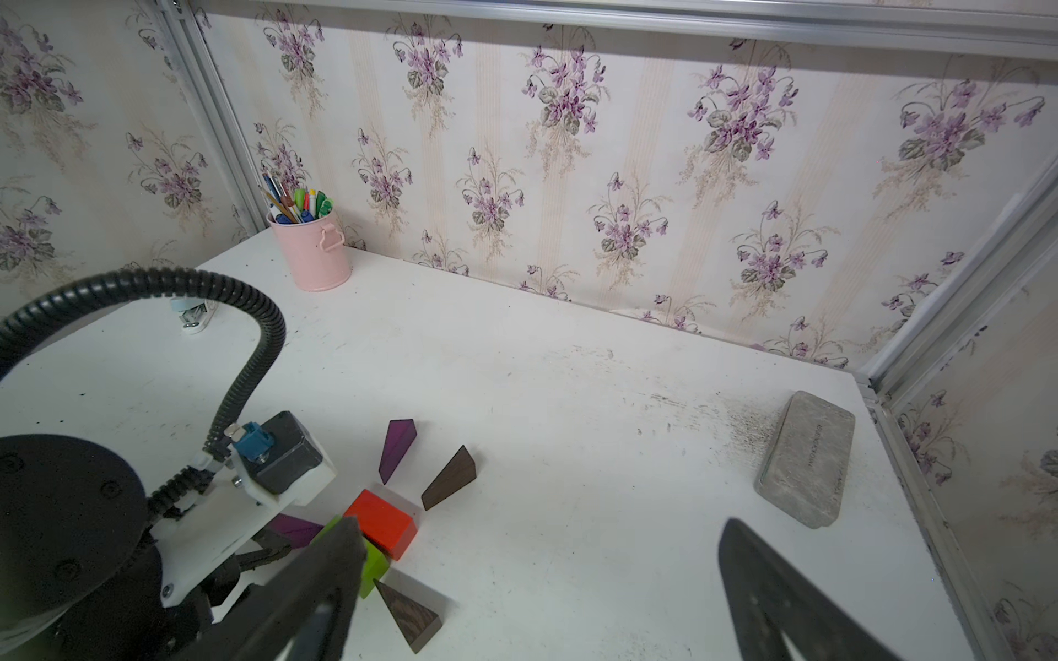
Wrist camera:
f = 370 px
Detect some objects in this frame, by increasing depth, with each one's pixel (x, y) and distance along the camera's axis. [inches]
red block: [392, 530], 13.4 in
purple wedge block: [401, 433], 16.3 in
pink bucket: [314, 253], 23.8 in

